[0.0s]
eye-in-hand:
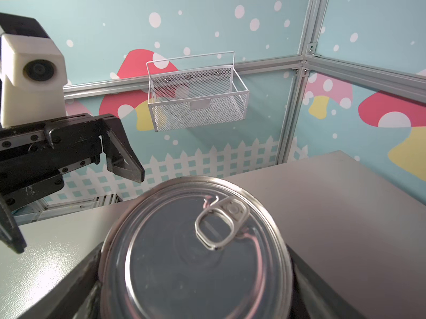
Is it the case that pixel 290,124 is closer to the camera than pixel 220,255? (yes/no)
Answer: No
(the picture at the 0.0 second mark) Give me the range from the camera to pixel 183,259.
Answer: Around 8.0 cm
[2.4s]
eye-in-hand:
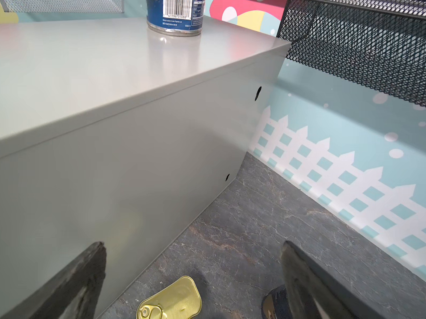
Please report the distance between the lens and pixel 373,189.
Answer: Around 50.1 cm
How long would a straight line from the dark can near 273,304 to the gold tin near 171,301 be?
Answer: Around 17.0 cm
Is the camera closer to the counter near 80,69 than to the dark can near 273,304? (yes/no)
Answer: Yes
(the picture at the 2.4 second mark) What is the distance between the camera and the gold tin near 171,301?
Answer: Around 29.4 cm
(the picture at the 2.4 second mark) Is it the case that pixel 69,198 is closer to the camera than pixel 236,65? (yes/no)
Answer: Yes
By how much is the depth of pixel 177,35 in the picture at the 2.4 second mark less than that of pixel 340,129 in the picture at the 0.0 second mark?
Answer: 30.8 cm
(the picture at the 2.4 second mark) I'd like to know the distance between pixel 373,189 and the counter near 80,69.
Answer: Around 64.0 cm
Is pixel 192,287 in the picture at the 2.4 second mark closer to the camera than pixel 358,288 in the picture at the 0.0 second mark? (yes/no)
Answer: No
